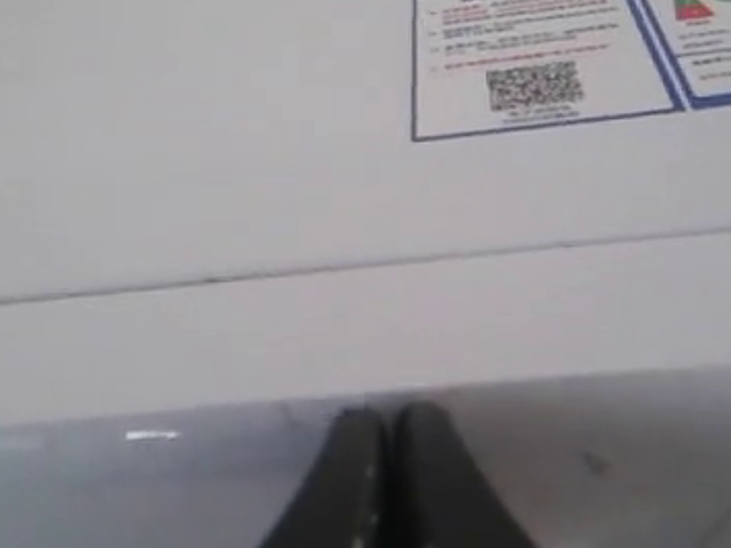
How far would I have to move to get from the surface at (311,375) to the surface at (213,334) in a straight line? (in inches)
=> 0.7 inches
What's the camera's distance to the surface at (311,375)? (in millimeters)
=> 125 millimeters
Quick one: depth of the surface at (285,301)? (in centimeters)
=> 13.8 centimeters
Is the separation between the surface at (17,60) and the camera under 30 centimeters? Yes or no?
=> yes
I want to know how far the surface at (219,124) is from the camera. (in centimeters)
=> 18.5 centimeters
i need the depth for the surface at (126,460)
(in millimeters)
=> 128 millimeters
